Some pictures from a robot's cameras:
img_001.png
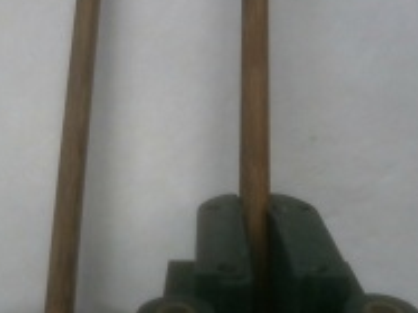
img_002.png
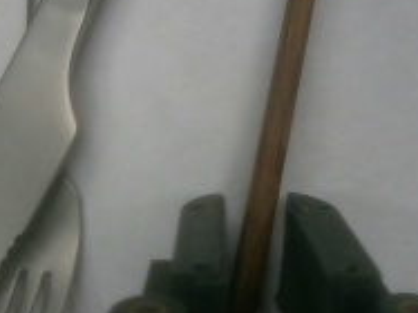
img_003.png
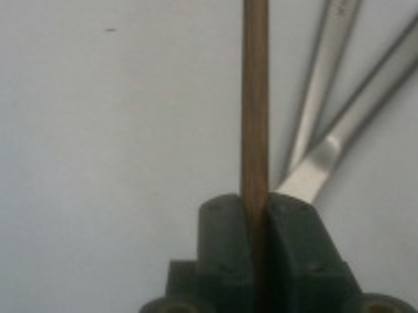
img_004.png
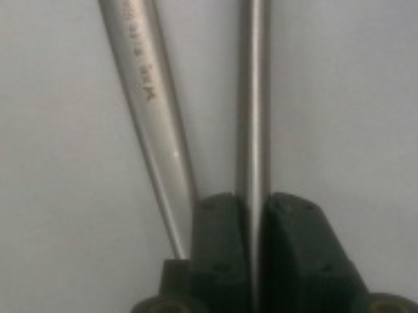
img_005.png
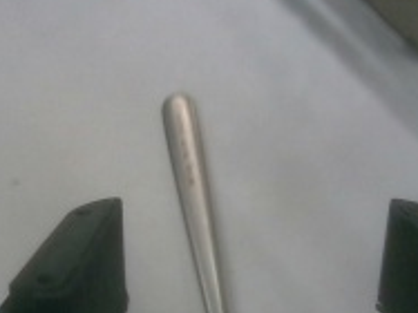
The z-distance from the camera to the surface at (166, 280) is 175 millimetres.
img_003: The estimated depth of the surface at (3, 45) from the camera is 190 millimetres.
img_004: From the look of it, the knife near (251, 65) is 113 millimetres from the camera.
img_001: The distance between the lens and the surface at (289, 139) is 122 millimetres.
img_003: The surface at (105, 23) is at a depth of 190 millimetres.
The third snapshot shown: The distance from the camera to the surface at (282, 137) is 175 millimetres.
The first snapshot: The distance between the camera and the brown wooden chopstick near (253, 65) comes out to 96 millimetres.
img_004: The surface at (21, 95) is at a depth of 125 millimetres.
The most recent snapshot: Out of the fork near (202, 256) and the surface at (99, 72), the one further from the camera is the surface at (99, 72).
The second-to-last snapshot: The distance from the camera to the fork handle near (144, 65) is 122 millimetres.
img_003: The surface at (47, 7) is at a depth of 193 millimetres.
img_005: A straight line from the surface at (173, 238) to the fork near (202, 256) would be 14 millimetres long.
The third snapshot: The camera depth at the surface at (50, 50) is 188 millimetres.
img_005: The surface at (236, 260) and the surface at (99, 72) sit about 96 millimetres from each other.
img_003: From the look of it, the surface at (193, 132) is 177 millimetres from the camera.
